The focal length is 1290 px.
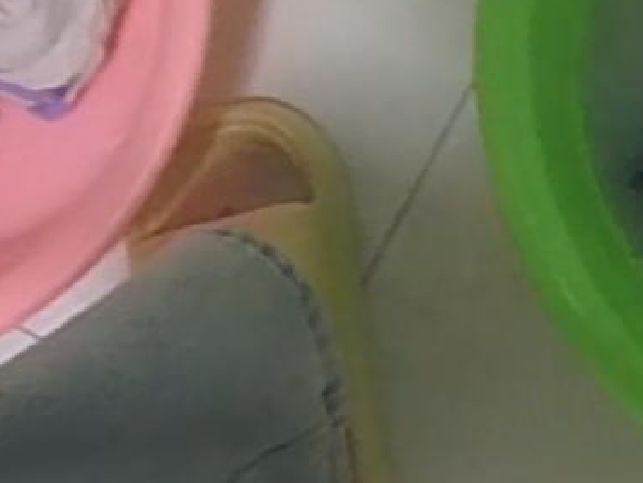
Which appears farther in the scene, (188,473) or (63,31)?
(63,31)

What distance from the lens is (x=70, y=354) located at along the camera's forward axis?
0.35 m

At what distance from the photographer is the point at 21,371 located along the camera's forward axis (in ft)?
1.06

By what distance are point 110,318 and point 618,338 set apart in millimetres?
205

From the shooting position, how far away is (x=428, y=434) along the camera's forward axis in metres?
0.64

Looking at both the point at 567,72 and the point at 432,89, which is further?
the point at 432,89

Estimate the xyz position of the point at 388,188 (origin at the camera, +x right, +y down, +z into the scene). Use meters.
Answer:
(0.033, -0.026, 0.642)

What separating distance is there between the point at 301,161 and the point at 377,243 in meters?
0.06

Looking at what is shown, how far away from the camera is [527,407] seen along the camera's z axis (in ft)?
2.10

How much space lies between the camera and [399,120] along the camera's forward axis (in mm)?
648

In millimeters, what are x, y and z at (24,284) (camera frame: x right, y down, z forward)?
(-130, 19, 569)

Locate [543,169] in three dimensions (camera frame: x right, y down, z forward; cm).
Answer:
(8.5, -2.7, 48.8)

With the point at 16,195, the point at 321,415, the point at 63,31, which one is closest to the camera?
the point at 321,415

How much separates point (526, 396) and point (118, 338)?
0.31 m

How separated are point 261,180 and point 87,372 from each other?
25.3 cm

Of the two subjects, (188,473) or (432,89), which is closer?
(188,473)

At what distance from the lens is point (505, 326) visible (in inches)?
25.23

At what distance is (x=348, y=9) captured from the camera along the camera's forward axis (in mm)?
645

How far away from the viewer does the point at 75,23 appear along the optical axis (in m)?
0.60

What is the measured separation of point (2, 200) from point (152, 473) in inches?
12.17

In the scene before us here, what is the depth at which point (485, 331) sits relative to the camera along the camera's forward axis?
2.100ft

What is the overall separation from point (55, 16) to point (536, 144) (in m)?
0.24

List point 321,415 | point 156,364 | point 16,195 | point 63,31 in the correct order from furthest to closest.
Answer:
point 16,195
point 63,31
point 321,415
point 156,364
